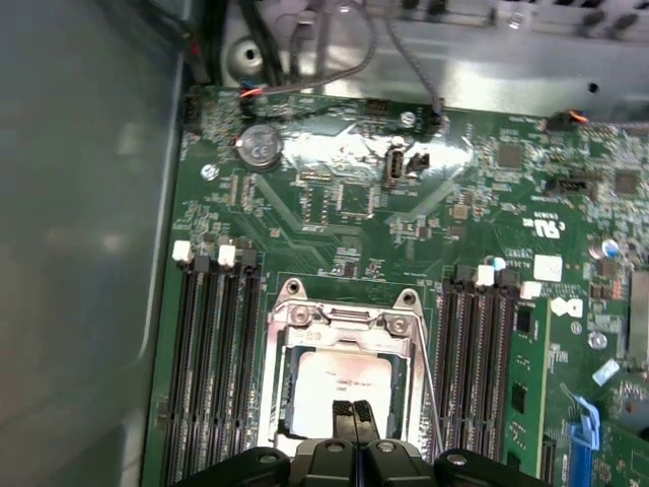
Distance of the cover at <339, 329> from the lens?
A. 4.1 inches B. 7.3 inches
B
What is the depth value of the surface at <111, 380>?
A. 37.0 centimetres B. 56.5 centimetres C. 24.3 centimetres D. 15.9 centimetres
D
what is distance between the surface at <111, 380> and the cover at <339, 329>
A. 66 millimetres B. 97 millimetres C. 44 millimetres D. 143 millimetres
B
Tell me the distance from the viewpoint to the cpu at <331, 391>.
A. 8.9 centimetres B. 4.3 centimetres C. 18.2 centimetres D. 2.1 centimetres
C
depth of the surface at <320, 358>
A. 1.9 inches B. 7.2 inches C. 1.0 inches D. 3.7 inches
B
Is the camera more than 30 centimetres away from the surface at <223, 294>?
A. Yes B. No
B
